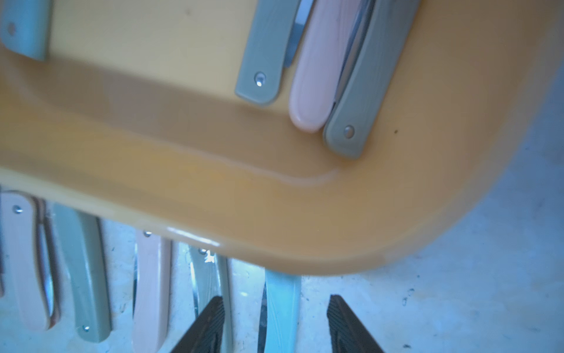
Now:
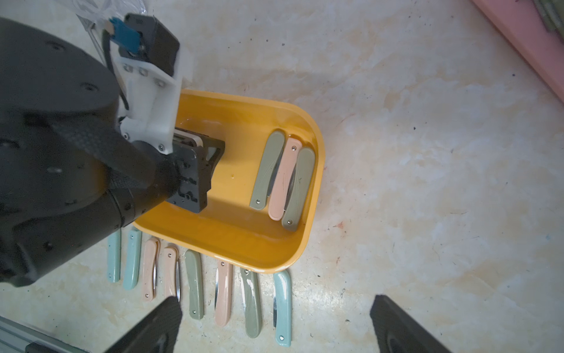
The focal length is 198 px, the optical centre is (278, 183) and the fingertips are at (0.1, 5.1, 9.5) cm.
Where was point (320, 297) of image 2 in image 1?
[359, 304]
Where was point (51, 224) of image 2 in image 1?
out of view
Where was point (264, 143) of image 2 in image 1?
out of view
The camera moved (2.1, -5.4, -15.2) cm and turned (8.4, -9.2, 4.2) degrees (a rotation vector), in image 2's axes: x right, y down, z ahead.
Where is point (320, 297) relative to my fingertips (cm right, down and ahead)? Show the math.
Same point in image 1: (359, 304)
Lens distortion: small
With the camera's turn undone = (359, 304) rotated by (-8.4, 9.2, -4.2) degrees = (424, 354)
Disparity in x = 424 - 320 = 104 px
Pixels from centre = 424 - 278 = 146 px
Depth = (focal length × move right - pixels from centre × move ahead) / disparity = (198 × 2.1 - 146 × (-15.2)) / 104 = (415.8 - (-2219.2)) / 104 = 2635 / 104 = 25.3 cm
Right of the camera ≈ 5.5 cm
Down from the camera ≈ 13.5 cm
From the fingertips = (right, down, depth) - fingertips = (5.5, 13.5, 25.3) - (0.1, 5.1, 9.5) = (5.4, 8.4, 15.8) cm
Would the fingertips close on that exact spot? no
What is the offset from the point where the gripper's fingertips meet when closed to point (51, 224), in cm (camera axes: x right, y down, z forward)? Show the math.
Same point in image 1: out of view, so can't triangulate
Depth by eye ≈ 10.3 cm
Right of the camera = (x - centre x) × depth / focal length = (51 - 278) × 10.3 / 198 = -11.8 cm
Down from the camera = (y - centre y) × depth / focal length = (224 - 183) × 10.3 / 198 = 2.1 cm
From the fingertips = (right, down, depth) - fingertips = (-11.8, 2.1, 10.3) - (0.1, 5.1, 9.5) = (-11.9, -3.0, 0.8) cm
Would the fingertips close on that exact spot? no
